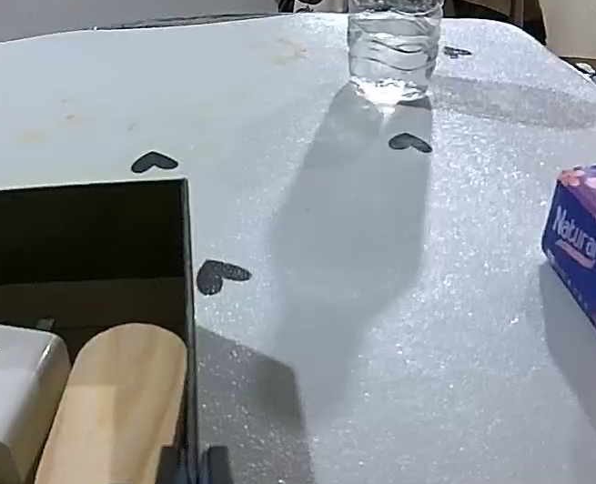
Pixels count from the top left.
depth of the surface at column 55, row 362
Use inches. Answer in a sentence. The z-distance from the camera to the surface at column 55, row 362 is 8.6in.
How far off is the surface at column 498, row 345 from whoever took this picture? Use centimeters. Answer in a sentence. From the viewpoint of this photo, the surface at column 498, row 345 is 27.5cm away.
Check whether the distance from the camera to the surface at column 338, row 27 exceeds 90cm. no
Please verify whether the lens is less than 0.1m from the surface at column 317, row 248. no
